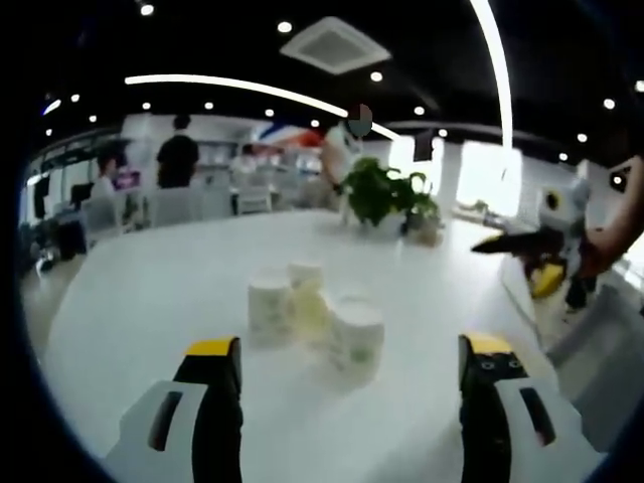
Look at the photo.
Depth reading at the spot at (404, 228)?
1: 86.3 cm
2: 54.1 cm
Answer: 1
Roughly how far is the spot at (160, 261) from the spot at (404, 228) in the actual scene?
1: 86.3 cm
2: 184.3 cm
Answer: 1
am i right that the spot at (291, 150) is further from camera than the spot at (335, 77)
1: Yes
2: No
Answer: 1
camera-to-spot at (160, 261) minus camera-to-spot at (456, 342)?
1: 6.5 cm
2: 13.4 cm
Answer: 2
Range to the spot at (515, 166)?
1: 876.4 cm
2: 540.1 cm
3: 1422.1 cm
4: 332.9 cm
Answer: 4
